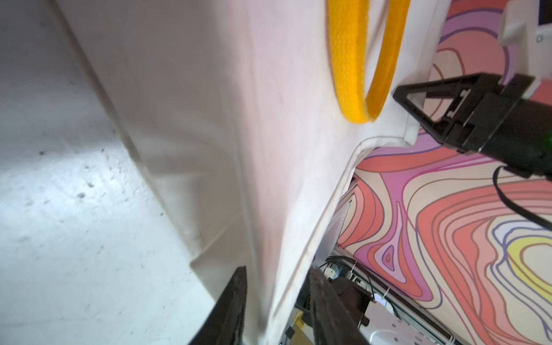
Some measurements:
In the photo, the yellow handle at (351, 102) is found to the right of the gripper.
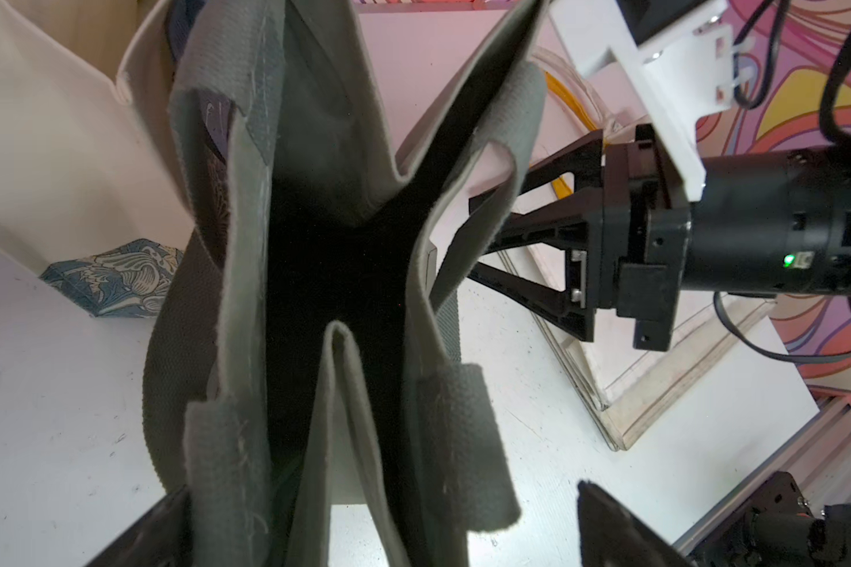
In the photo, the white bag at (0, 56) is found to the left of the gripper.
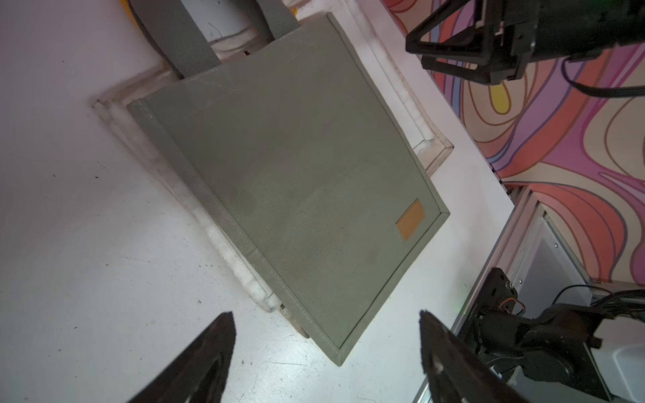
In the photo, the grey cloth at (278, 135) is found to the left of the gripper.
